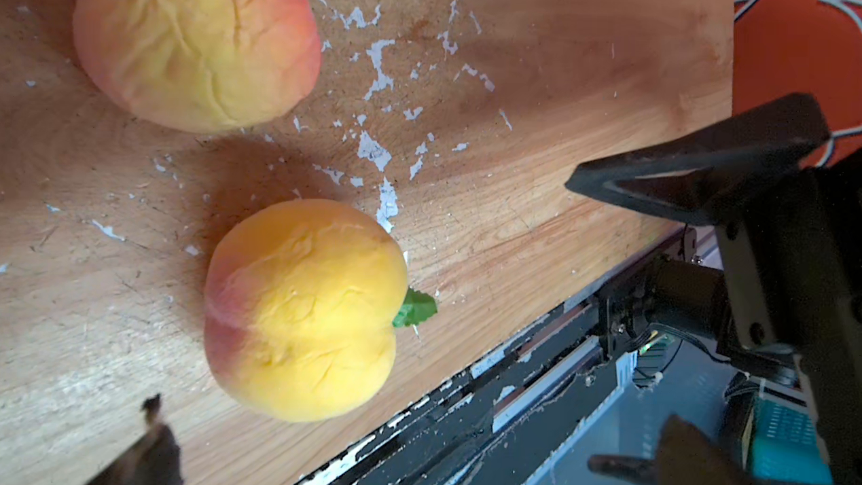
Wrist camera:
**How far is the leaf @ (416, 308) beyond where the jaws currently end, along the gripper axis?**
9.3 cm

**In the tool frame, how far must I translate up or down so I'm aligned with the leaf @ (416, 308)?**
Down 4.5 cm

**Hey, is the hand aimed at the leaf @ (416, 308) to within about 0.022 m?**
Nope

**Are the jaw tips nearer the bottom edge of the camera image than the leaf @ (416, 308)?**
Yep

